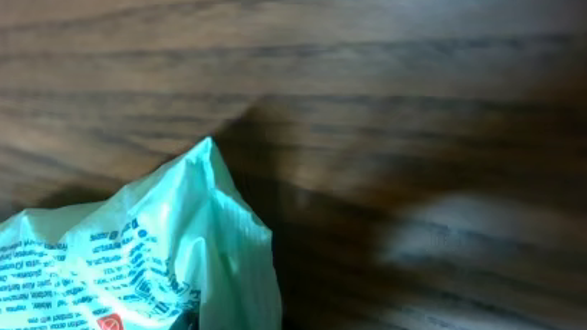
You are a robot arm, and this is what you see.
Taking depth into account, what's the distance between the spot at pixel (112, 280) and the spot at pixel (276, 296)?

Approximately 34 mm.

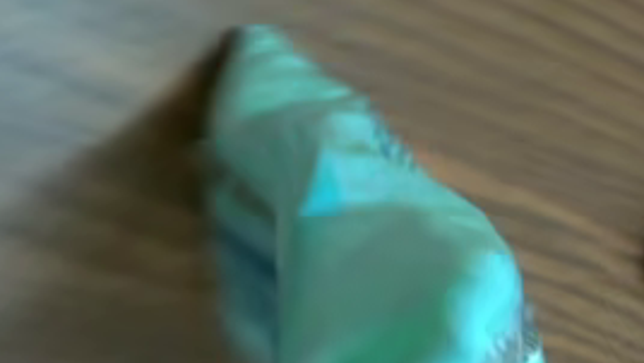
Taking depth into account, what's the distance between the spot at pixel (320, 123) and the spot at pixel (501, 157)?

Approximately 95 mm.

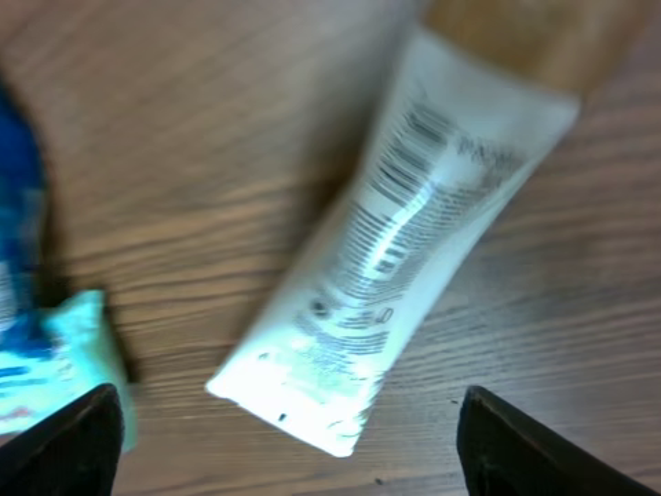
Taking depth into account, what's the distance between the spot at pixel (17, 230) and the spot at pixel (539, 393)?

Approximately 235 mm.

